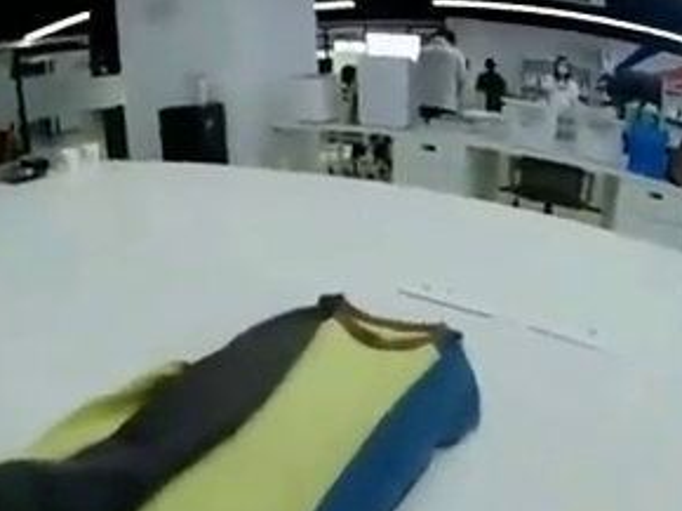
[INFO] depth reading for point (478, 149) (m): 2.58
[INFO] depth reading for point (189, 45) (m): 2.93
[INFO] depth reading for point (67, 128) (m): 5.63
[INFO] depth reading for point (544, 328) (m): 0.57
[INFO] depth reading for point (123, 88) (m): 3.25
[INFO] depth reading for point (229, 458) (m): 0.34
